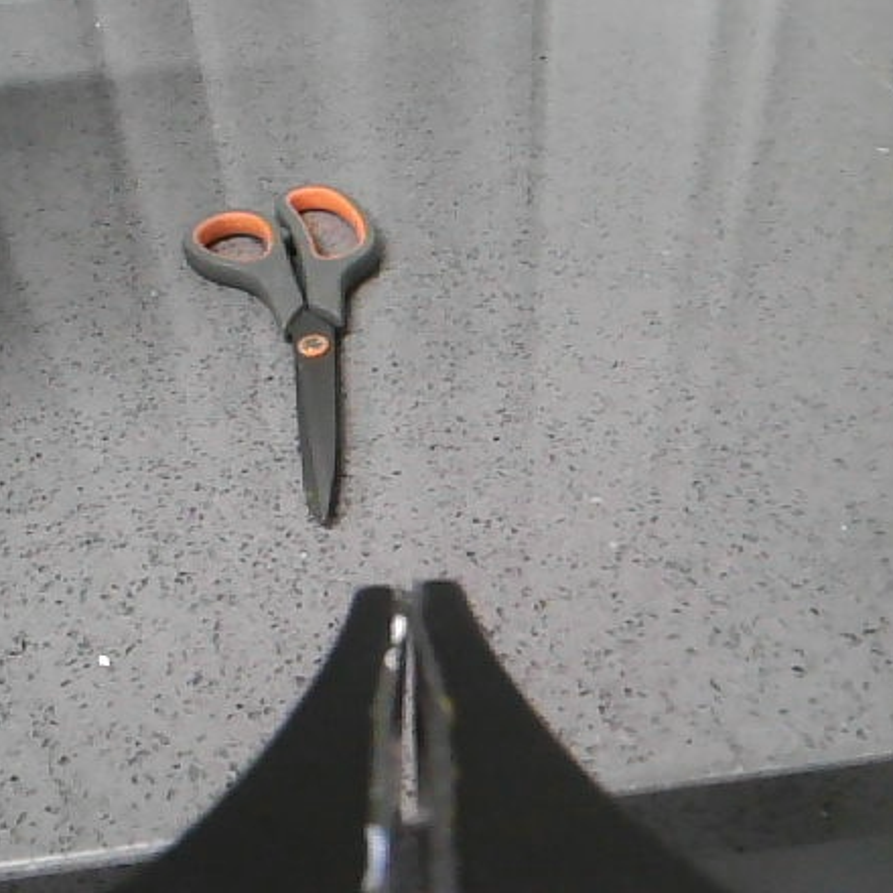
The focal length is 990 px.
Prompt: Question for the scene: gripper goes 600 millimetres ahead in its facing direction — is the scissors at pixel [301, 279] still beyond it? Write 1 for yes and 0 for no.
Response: 0

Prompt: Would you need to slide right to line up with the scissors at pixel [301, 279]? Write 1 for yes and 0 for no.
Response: 0

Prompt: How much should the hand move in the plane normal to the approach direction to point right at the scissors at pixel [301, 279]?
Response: left by 40 millimetres, down by 29 millimetres

